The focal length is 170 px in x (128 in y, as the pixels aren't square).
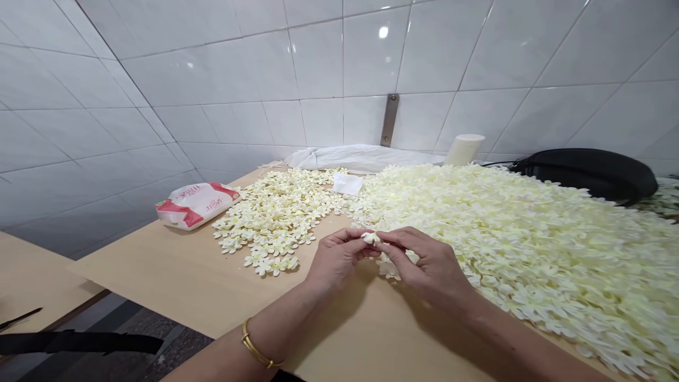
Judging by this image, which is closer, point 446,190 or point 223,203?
point 446,190

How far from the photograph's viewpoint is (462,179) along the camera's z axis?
1.166ft

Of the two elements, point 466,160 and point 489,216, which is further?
point 466,160

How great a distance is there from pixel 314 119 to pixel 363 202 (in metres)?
0.428

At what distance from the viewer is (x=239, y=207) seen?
1.323 feet

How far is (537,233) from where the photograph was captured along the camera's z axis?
244 millimetres

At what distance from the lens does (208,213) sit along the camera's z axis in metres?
0.371

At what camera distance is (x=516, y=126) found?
1.428ft

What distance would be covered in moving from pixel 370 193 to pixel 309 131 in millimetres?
401

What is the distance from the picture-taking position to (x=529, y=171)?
41.2 cm

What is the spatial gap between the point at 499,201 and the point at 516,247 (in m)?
0.100

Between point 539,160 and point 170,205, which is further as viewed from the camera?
point 539,160

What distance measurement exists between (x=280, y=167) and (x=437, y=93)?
572mm

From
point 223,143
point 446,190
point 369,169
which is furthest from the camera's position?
point 223,143

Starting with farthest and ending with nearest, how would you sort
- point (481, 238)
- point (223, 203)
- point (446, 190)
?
point (223, 203) → point (446, 190) → point (481, 238)

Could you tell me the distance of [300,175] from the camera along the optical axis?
0.541 metres

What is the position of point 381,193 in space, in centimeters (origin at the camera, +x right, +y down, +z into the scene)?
(11.5, 0.6, 40.4)

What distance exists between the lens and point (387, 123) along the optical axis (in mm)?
517

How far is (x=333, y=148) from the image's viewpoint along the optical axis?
58.9 cm

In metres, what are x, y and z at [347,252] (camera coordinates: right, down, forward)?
(0.016, 0.098, 0.204)

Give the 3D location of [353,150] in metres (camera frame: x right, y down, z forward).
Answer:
(0.066, -0.185, 0.562)

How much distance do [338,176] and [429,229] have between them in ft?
0.884

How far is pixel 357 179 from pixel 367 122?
0.890 ft
